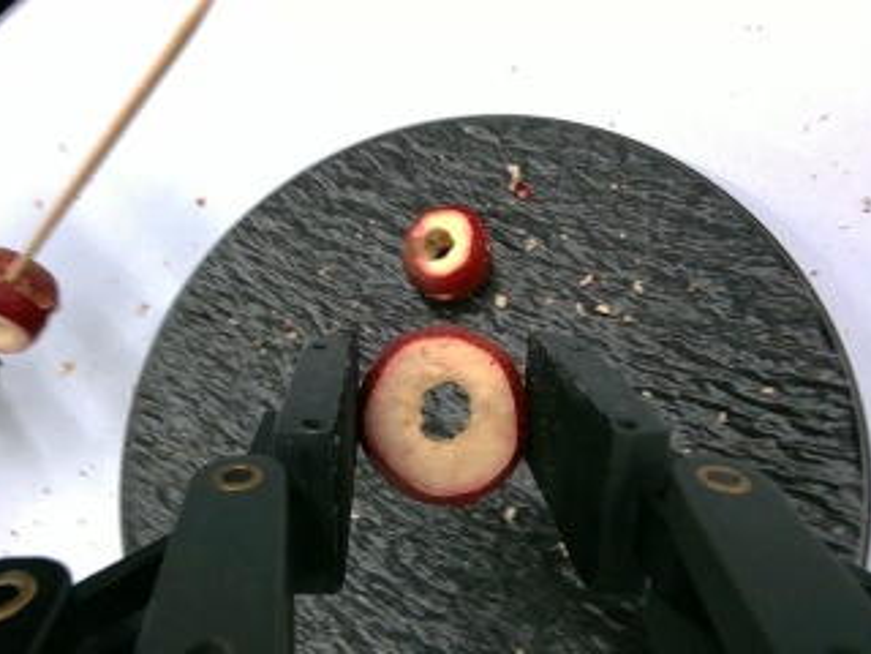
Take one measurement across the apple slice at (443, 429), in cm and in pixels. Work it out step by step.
Actual size ~ 3.0 cm
Endpoints: (443, 325), (443, 502)
Size in the image = 502 - 325 = 177 px
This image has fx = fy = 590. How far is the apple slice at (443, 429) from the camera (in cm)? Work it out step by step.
Depth = focal length * actual size / size in the image = 590 * 3.0 / 177 = 10.0 cm
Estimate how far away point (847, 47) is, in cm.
19.6
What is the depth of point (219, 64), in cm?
29.9
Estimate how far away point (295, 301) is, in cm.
21.0
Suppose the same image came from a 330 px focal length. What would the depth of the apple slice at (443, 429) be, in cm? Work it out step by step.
Depth = focal length * actual size / size in the image = 330 * 3.0 / 177 = 5.6 cm
